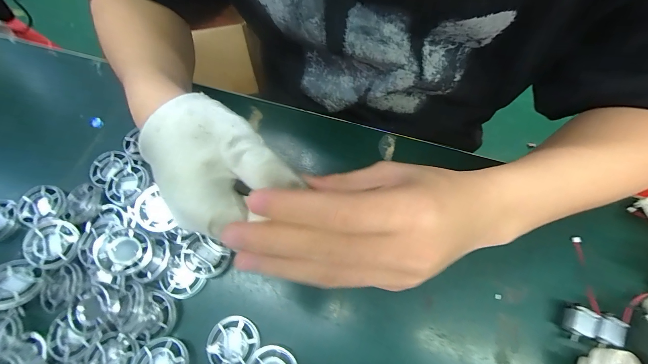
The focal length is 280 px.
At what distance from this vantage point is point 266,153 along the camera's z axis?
0.534 ft

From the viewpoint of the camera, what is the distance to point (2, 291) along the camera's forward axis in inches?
8.90

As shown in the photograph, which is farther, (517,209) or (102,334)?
(102,334)

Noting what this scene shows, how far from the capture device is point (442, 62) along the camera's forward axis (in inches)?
11.37

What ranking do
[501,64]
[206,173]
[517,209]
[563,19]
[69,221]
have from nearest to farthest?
1. [206,173]
2. [517,209]
3. [563,19]
4. [69,221]
5. [501,64]

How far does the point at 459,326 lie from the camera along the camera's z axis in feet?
0.753

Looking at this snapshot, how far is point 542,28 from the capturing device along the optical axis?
225 millimetres

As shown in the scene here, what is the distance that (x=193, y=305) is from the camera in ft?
0.780

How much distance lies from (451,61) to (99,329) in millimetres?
405

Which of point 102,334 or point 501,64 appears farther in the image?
point 501,64

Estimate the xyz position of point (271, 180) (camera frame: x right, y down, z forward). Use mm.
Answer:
(-30, -1, 156)

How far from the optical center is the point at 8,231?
0.860ft

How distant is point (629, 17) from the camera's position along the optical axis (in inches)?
7.24

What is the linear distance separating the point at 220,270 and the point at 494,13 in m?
0.316

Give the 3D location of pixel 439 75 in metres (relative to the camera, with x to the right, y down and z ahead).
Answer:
(0.121, -0.111, 0.288)

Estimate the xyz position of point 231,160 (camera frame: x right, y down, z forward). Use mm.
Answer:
(-53, -13, 159)

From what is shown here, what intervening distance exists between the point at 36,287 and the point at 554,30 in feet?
1.567

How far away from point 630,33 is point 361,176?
0.213m

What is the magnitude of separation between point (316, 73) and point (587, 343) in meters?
0.363

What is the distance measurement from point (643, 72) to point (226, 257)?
34.8cm

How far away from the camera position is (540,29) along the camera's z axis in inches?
8.93

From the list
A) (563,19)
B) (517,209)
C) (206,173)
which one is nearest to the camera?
(206,173)

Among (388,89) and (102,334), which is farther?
(388,89)
